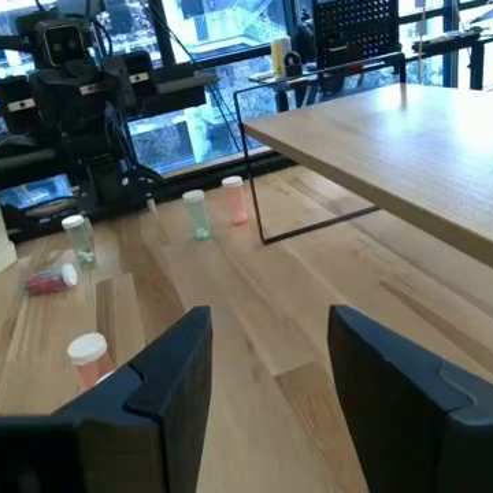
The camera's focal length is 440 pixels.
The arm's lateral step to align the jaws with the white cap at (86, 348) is 4 inches to the left.
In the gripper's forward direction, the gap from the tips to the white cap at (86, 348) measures 6 inches.
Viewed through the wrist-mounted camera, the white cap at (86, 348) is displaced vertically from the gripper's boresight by 5 inches down.
